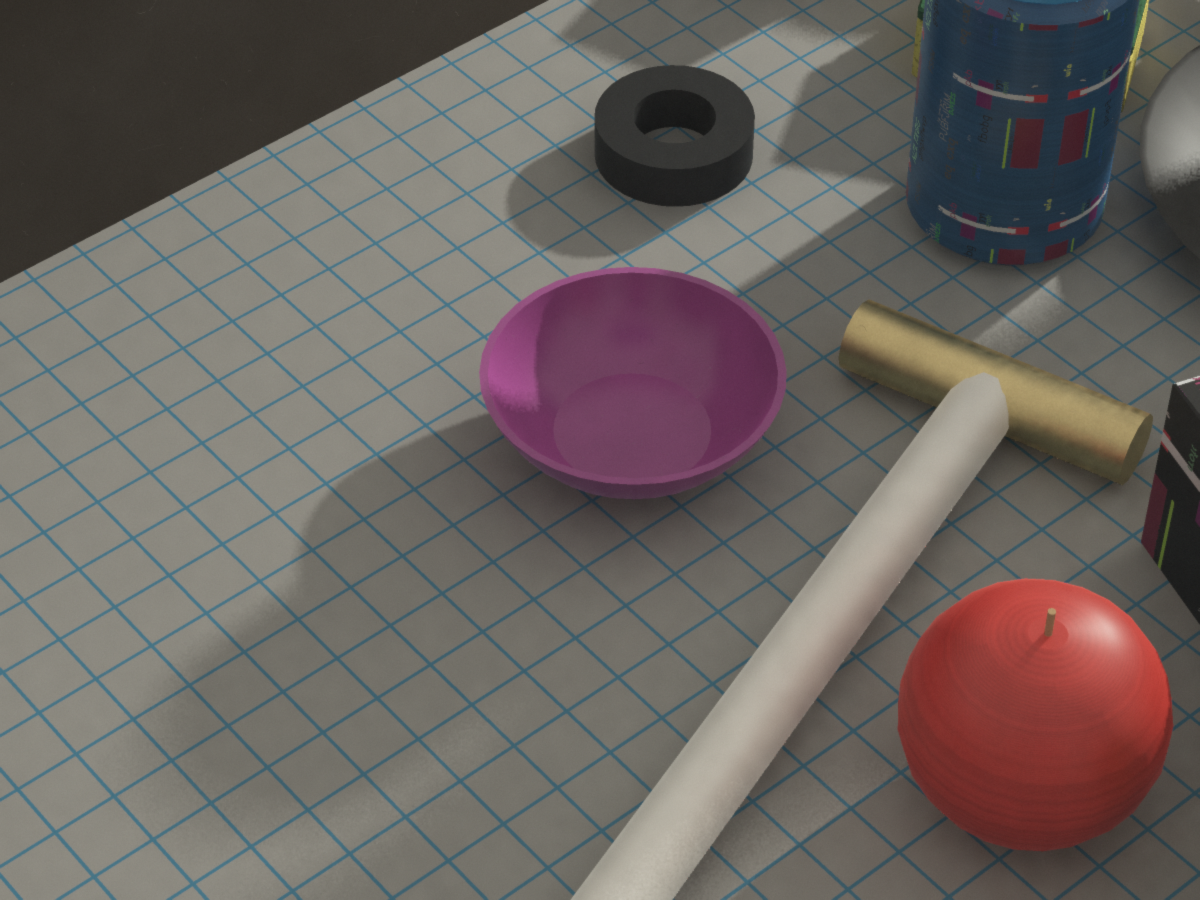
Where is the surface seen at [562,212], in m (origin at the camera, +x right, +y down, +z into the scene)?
(-0.014, -0.091, 1.124)

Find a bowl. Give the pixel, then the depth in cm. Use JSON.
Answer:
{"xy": [632, 380], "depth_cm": 105.5}

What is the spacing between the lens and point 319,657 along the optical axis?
0.972 metres

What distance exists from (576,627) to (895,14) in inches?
13.90

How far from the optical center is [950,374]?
103.1 centimetres

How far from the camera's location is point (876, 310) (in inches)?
41.26

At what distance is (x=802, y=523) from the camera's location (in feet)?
3.325

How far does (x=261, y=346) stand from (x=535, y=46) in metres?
0.199

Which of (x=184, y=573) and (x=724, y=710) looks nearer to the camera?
(x=724, y=710)

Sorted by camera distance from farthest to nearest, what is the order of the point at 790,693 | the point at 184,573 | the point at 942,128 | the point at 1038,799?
the point at 942,128 > the point at 184,573 > the point at 790,693 > the point at 1038,799

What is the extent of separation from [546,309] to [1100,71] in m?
0.213

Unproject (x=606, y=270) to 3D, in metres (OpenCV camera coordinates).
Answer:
(0.002, -0.064, 1.053)

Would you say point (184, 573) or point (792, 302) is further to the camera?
point (792, 302)

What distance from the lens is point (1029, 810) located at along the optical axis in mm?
874

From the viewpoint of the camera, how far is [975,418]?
3.326ft

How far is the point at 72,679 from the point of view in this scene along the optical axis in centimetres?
96.6

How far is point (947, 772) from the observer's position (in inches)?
34.71

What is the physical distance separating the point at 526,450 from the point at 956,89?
0.680 feet
